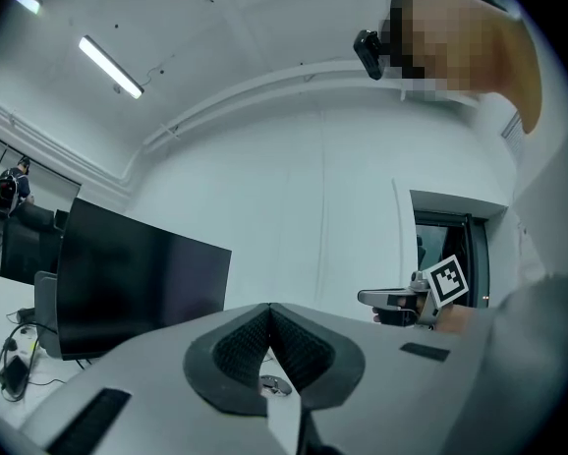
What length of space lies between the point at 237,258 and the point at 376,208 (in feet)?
3.52

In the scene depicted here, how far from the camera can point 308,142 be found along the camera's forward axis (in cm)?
126.8

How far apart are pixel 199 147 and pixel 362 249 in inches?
93.44

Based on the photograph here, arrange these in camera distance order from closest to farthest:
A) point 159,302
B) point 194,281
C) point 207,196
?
point 159,302 < point 194,281 < point 207,196

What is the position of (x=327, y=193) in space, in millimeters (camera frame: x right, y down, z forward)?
(320, -251, 1059)

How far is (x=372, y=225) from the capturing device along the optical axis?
898mm

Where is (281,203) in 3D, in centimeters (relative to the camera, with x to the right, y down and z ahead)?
(-1.8, -18.3, 114.3)

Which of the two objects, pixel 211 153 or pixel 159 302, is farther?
pixel 211 153

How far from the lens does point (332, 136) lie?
3.979 ft

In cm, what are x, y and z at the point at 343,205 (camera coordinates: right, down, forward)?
(41.1, -15.0, 99.6)

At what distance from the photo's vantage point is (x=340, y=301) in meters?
0.82

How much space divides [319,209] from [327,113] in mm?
1131

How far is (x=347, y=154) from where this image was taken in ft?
3.65

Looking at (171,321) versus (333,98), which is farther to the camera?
(333,98)

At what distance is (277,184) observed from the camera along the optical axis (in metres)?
1.21

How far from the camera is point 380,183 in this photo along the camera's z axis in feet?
3.16

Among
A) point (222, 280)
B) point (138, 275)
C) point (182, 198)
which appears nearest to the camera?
point (138, 275)

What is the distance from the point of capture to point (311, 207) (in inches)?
41.72

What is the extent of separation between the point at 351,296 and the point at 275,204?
2.716 ft

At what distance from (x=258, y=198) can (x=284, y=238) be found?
0.43 meters

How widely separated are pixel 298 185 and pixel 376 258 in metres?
0.76

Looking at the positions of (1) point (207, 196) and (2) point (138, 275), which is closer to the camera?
(2) point (138, 275)

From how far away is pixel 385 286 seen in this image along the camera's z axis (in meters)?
0.76
